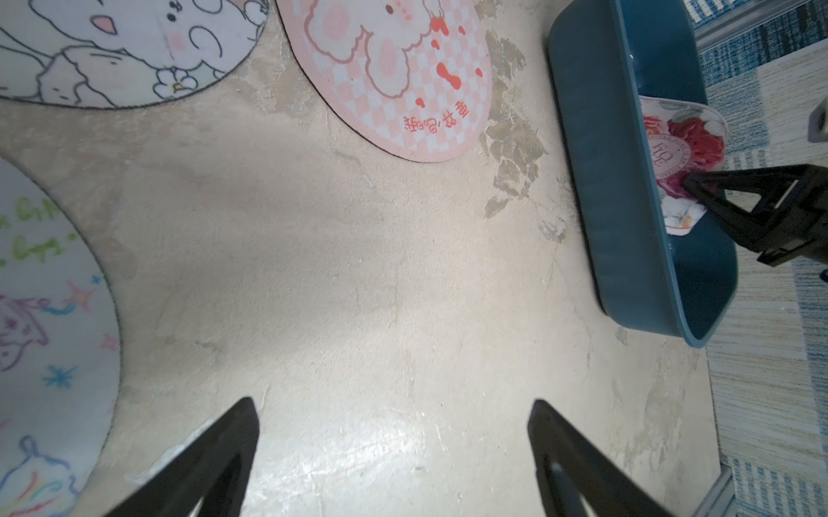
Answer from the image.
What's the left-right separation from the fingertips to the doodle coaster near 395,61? 0.4 cm to the left
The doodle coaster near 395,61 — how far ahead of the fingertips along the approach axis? 16.7 cm
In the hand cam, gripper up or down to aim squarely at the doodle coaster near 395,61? up
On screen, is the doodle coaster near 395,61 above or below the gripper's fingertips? above
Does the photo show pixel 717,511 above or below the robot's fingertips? below
